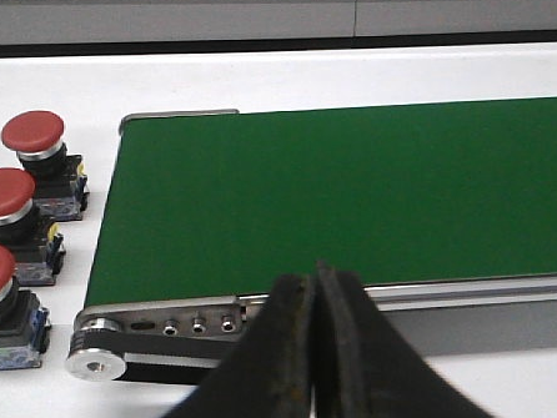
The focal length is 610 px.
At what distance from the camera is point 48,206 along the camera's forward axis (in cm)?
43.3

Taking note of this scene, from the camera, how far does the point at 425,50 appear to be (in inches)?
23.01

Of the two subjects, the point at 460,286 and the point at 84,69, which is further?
the point at 84,69

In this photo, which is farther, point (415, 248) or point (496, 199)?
point (496, 199)

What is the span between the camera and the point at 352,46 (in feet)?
1.946

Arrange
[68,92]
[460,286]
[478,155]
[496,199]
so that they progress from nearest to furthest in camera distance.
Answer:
[460,286]
[496,199]
[478,155]
[68,92]

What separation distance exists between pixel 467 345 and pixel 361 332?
0.300 m

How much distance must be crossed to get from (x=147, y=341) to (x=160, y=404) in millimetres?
65

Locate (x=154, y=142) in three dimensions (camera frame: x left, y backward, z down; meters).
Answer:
(0.080, -0.397, -0.043)

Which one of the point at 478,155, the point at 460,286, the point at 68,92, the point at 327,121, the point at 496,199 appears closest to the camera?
the point at 460,286

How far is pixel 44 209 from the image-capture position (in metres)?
0.435

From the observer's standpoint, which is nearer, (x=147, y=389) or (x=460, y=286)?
(x=460, y=286)

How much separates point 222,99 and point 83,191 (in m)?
0.154

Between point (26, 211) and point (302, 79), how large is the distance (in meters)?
0.280

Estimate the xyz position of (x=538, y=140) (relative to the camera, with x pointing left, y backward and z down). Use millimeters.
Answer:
(-168, -386, -44)

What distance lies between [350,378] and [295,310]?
0.075 ft

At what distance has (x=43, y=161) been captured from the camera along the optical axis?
405 millimetres

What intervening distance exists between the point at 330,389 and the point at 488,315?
278 mm

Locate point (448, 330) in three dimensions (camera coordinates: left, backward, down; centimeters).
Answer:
(-10.4, -37.4, 7.4)

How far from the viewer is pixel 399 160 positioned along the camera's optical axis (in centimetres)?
37.8

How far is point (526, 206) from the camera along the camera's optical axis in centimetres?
34.7

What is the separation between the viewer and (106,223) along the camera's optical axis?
13.87 inches

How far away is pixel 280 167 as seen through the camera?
377 mm
